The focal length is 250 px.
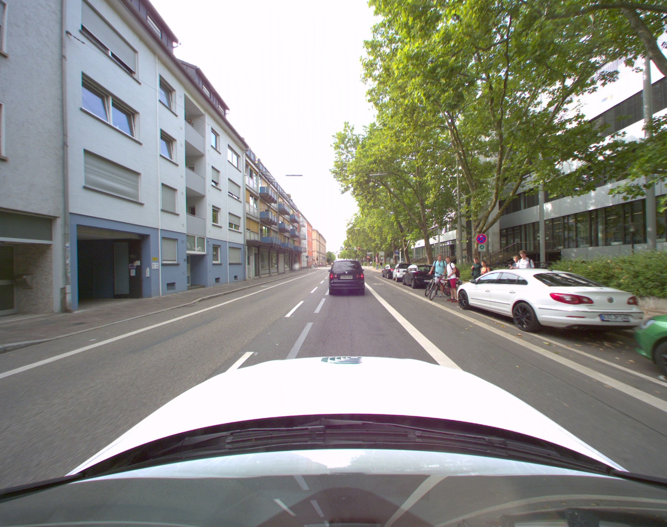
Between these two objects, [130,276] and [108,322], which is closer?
[108,322]

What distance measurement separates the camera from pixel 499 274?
6.88 meters

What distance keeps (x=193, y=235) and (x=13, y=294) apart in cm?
816

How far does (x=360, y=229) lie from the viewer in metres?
54.1

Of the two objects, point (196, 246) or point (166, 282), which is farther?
point (196, 246)

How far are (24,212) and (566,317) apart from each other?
14080mm

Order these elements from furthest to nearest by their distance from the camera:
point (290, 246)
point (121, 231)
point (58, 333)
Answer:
1. point (290, 246)
2. point (121, 231)
3. point (58, 333)

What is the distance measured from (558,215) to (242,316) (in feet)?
98.9

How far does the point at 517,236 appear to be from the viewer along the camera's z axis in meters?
33.2

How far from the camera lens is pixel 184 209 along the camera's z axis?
14.6 metres

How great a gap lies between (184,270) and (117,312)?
5.94m

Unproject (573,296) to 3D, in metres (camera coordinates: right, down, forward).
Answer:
(4.60, 0.65, 4.88)

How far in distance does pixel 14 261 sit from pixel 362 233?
60.5 m

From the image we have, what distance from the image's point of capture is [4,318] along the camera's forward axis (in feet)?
24.2

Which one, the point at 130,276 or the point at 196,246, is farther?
the point at 196,246

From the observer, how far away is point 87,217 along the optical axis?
29.9 feet

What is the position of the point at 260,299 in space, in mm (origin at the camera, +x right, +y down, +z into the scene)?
(-3592, 1692, 11533)

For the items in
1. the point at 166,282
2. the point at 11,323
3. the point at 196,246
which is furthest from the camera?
the point at 196,246

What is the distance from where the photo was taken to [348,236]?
210 ft

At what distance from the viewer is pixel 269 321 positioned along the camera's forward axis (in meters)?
6.86

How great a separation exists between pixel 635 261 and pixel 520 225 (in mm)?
26696

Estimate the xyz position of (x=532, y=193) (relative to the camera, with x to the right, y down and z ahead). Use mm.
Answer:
(11319, -3952, 14508)

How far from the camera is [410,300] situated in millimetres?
10346
